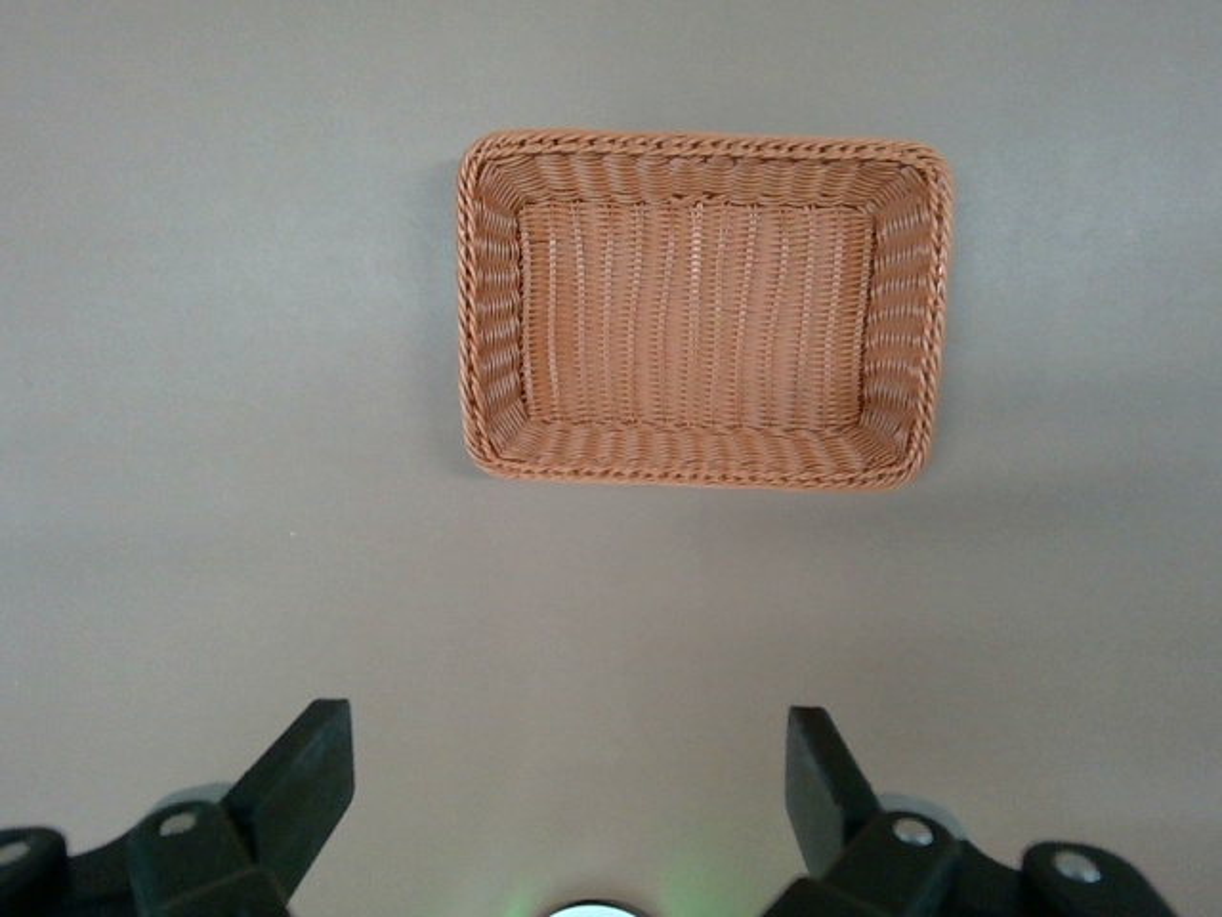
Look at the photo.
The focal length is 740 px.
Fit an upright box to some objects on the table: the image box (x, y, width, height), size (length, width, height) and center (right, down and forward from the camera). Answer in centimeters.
- brown wicker basket: [458, 130, 495, 359]; [34.3, 24.5, 6.6]; [6.4, -10.7, 56.2] cm

